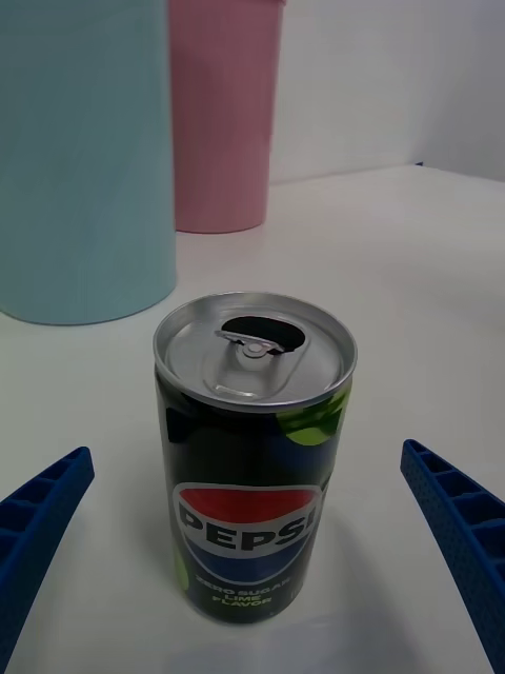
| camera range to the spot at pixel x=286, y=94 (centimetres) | 62 |
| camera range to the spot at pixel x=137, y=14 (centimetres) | 23 |
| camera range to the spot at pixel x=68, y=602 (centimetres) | 15 |
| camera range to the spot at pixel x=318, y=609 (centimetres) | 15 |
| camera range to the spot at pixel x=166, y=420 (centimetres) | 10 |
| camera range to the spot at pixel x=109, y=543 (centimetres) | 16 |
